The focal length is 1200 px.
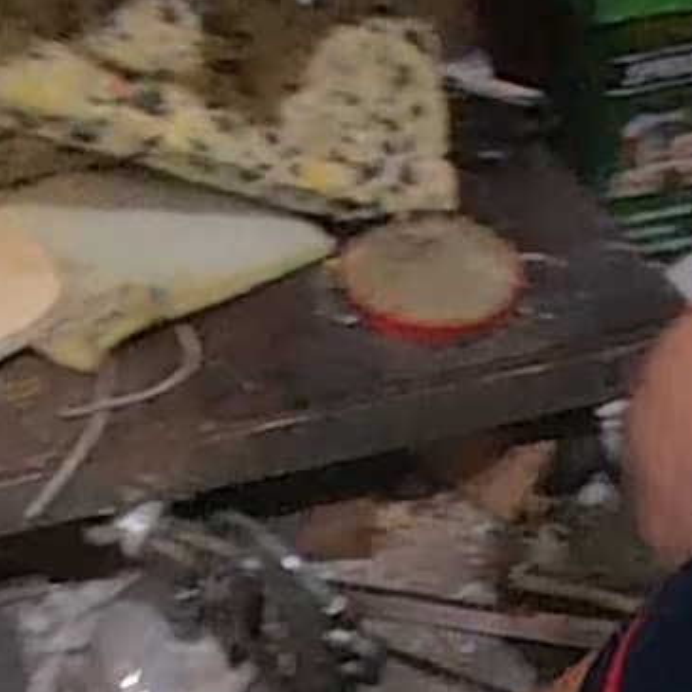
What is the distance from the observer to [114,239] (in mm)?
728

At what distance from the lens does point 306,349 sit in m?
0.675

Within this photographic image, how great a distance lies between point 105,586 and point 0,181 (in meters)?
0.265

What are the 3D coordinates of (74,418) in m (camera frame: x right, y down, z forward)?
(-0.143, 0.038, 0.628)

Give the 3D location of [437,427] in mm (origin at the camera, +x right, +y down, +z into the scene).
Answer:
(51, 46, 696)

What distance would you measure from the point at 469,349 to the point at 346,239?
124 millimetres

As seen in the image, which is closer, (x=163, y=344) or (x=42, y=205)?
(x=163, y=344)

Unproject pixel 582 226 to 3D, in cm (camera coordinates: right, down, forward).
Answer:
(19.1, -9.7, 98.4)

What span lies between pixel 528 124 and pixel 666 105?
112 millimetres

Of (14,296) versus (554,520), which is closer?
(14,296)

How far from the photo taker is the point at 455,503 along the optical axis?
0.824 meters

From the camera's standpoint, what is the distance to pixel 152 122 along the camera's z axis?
2.158 ft

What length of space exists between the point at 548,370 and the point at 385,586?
18.6 cm

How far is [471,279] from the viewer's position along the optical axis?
699mm

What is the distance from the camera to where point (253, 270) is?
71.8cm

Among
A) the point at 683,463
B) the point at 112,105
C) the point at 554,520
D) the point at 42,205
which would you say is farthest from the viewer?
the point at 554,520

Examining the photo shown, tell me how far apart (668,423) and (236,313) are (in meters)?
0.266

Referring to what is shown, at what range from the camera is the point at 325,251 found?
2.448 feet

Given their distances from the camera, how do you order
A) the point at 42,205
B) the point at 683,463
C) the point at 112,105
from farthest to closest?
the point at 42,205, the point at 112,105, the point at 683,463

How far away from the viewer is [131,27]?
687 millimetres

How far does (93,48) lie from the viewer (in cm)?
67.0

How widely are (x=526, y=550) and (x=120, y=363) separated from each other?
0.306 meters

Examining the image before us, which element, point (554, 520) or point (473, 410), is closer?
point (473, 410)
